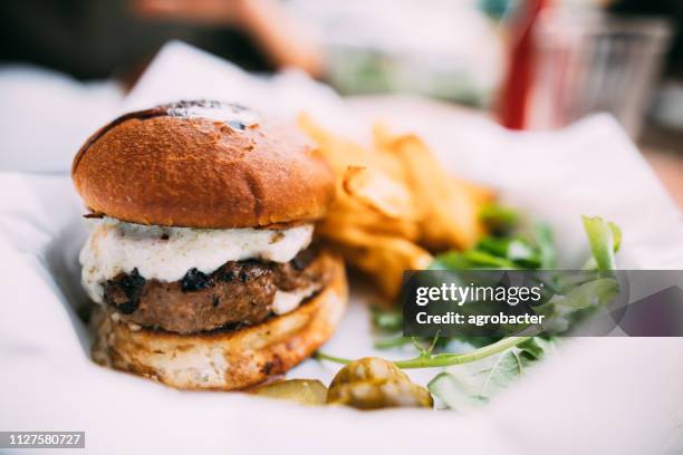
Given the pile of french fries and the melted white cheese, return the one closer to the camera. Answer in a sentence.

In this photo, of the pile of french fries and the melted white cheese, the one closer to the camera is the melted white cheese.

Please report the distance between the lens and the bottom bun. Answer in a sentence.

The estimated depth of the bottom bun from the camera is 272 millimeters.

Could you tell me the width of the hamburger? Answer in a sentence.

To fit around the hamburger, the fingers should spread 112 millimeters.

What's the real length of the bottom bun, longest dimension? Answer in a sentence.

The real-world length of the bottom bun comes to approximately 95 millimeters.

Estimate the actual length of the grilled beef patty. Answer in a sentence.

The actual length of the grilled beef patty is close to 83 millimeters.

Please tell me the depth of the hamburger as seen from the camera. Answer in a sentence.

Seen from the camera, the hamburger lies at a depth of 268 millimeters.

